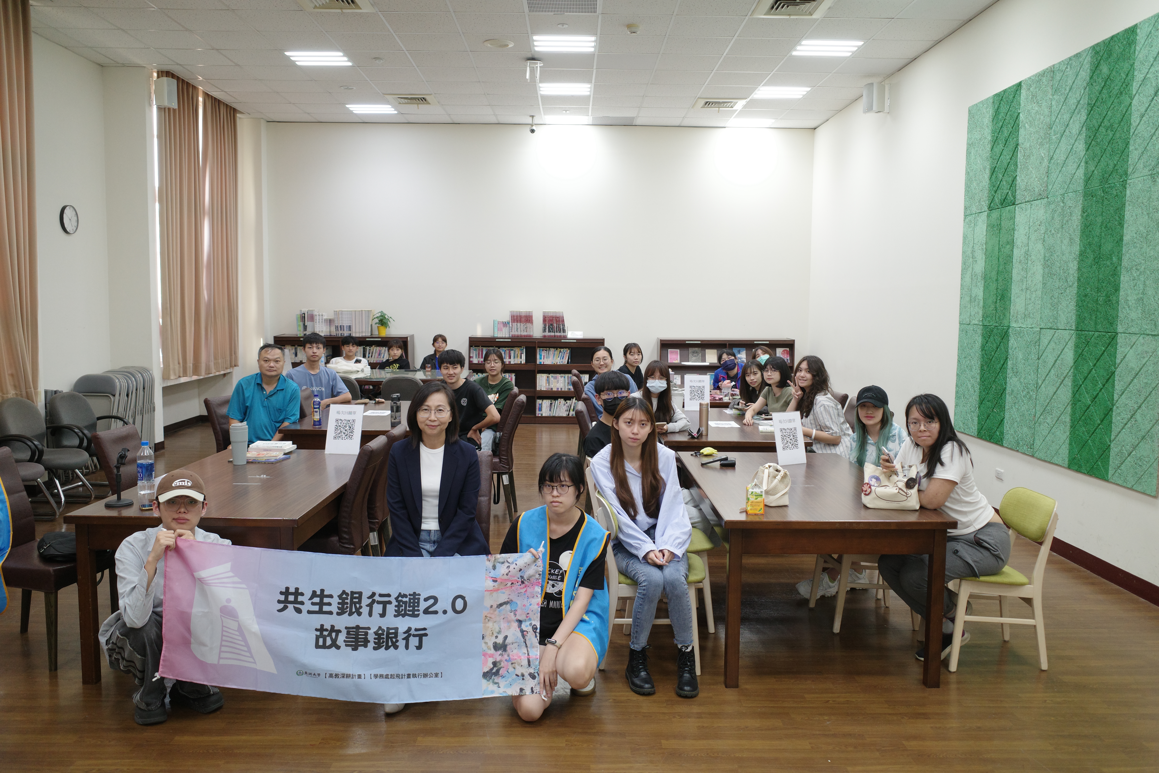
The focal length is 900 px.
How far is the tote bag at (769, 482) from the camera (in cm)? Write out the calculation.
Opposite edges: (771, 462), (771, 506)
Real size ≈ 20.5 cm
Size in pixels = 506 - 462 = 44 px
Depth = focal length * real size / size in pixels = 900 * 20.5 / 44 = 419.3 cm
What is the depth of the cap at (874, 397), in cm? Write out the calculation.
Opposite edges: (856, 399), (888, 400)
Real size ≈ 17.1 cm
Size in pixels = sqrt((888 - 856)^2 + (400 - 399)^2) = 32 px
Depth = focal length * real size / size in pixels = 900 * 17.1 / 32 = 480.9 cm
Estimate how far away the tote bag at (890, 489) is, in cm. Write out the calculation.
Opposite edges: (861, 487), (918, 487)
Real size ≈ 25.7 cm
Size in pixels = 918 - 861 = 57 px
Depth = focal length * real size / size in pixels = 900 * 25.7 / 57 = 405.8 cm
